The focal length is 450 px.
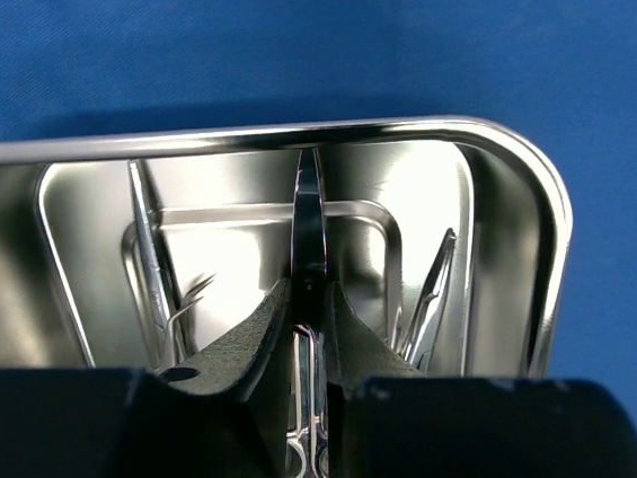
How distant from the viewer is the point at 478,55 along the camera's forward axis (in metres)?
0.12

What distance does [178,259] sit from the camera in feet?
0.50

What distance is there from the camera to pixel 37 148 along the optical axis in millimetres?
94

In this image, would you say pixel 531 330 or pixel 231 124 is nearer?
pixel 531 330

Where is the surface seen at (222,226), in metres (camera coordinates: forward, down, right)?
(0.147, -0.004, -0.031)

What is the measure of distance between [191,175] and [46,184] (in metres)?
0.05

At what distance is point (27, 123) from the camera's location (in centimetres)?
13.5

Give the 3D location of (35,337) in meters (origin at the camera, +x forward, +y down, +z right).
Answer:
(0.149, 0.033, -0.095)

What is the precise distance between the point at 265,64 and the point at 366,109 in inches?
1.26

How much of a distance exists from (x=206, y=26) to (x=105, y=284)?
0.305 feet

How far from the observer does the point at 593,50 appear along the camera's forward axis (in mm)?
123

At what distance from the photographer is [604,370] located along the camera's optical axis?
0.17m

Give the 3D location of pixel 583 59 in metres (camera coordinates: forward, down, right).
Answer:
(0.124, -0.051, 0.076)

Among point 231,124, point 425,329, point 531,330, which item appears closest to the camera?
point 531,330

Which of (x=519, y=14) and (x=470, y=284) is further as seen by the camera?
(x=470, y=284)

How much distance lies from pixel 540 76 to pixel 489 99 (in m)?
0.01

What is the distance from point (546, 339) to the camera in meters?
0.11

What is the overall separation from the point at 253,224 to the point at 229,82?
1.75 inches

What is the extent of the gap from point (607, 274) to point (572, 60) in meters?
0.07

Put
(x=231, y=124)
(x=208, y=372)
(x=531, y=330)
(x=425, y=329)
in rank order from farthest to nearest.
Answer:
(x=425, y=329) → (x=231, y=124) → (x=531, y=330) → (x=208, y=372)

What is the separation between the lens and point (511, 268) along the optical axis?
4.79 inches

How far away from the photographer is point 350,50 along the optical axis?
12.5cm

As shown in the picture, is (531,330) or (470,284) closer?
(531,330)
